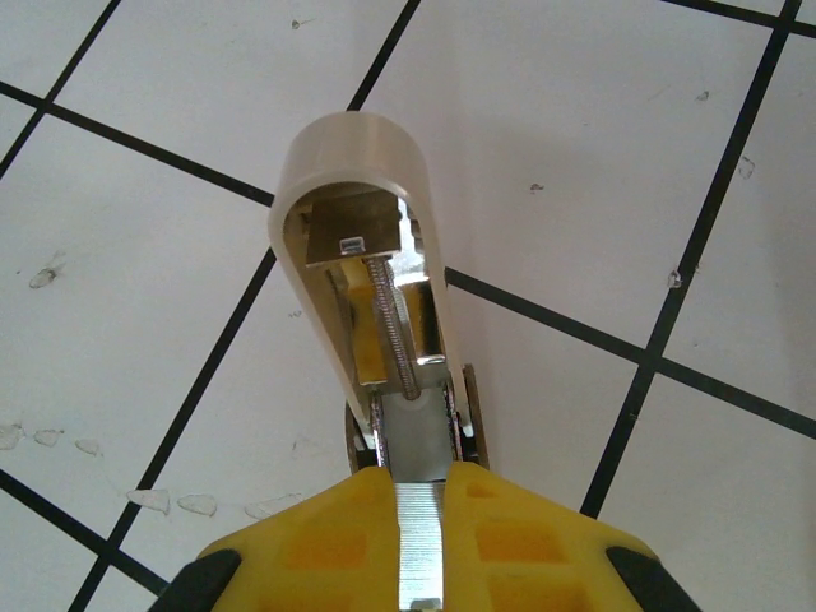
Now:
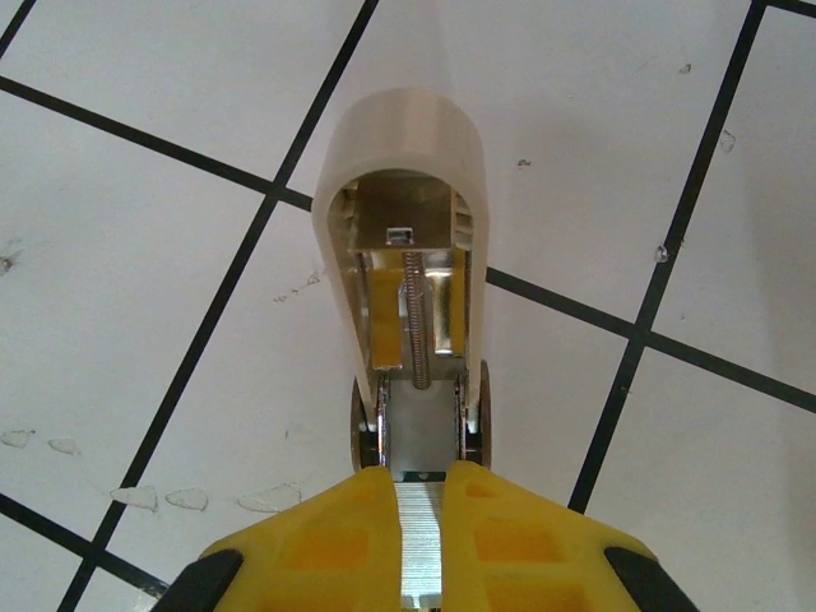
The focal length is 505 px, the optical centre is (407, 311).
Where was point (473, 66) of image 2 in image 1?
[490, 95]
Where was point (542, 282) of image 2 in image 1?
[551, 304]
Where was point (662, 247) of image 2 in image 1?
[675, 273]
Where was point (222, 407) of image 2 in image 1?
[235, 416]
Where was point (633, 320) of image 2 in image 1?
[643, 345]
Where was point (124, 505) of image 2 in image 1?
[139, 506]
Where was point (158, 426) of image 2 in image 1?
[175, 432]
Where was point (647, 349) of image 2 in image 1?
[657, 376]
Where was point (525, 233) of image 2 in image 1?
[536, 256]
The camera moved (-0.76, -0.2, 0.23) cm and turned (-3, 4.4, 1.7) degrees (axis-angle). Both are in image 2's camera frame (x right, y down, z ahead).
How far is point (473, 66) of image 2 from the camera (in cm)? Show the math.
In image 1: (490, 95)
Lens distortion: small
Without the rotation = (490, 95) rotated by (3, -4.4, -1.7) degrees = (445, 63)
Shift in x = 445 - 473 = -28 px
Pixels from centre = 445 - 407 = 38 px
Depth = (focal length * move right - pixels from centre * move ahead) / shift = (505 * (-0.76) - 38 * 0.23) / (-28) = (-383.8 - 8.74) / (-28) = -392.54 / (-28) = 14.0 cm
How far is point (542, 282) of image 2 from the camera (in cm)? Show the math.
In image 1: (551, 304)
Lens distortion: small
Without the rotation = (551, 304) rotated by (3, -4.4, -1.7) degrees = (510, 274)
Shift in x = 510 - 542 = -32 px
Pixels from centre = 510 - 407 = 103 px
Depth = (focal length * move right - pixels from centre * move ahead) / shift = (505 * (-0.76) - 103 * 0.23) / (-32) = (-383.8 - 23.69) / (-32) = -407.49 / (-32) = 12.7 cm
